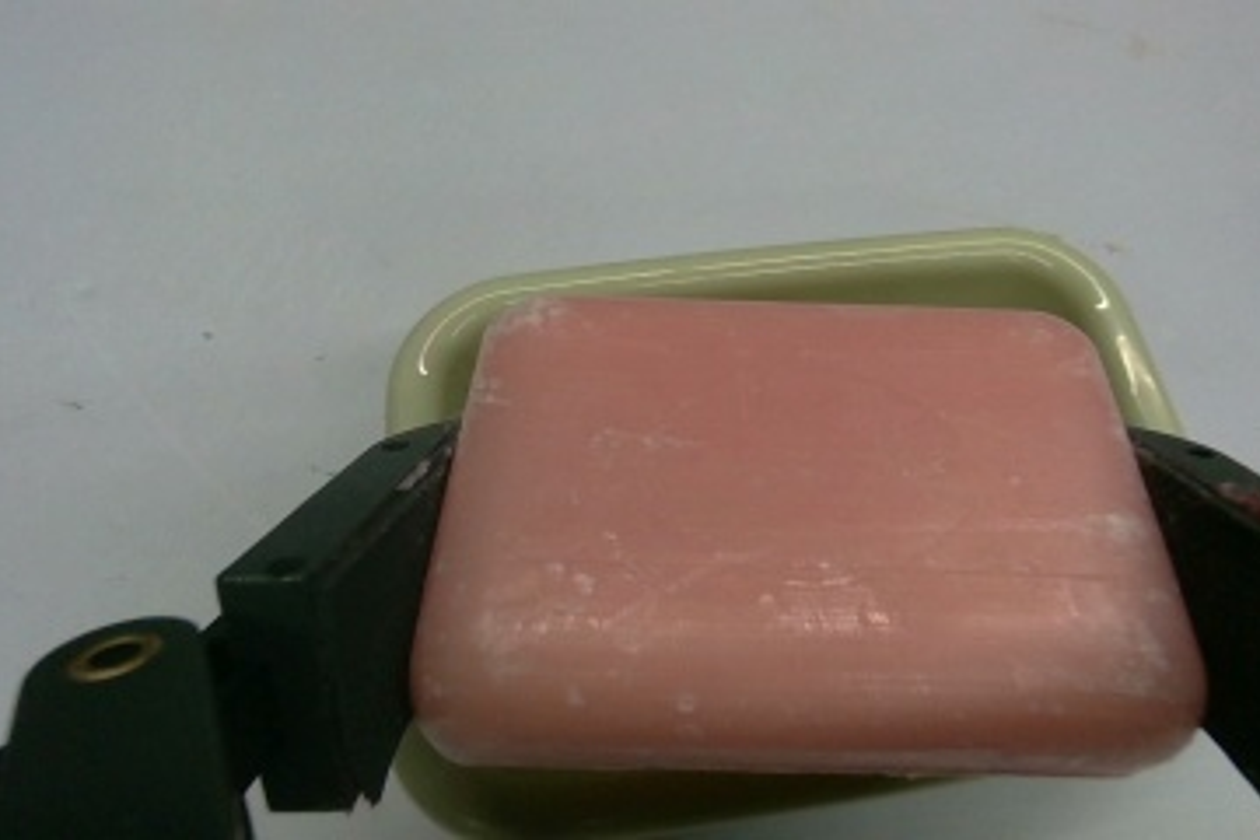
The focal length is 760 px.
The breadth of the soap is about 5.0 cm.
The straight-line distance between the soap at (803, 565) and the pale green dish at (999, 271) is 8.3 cm.
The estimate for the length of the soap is 7.2 cm.
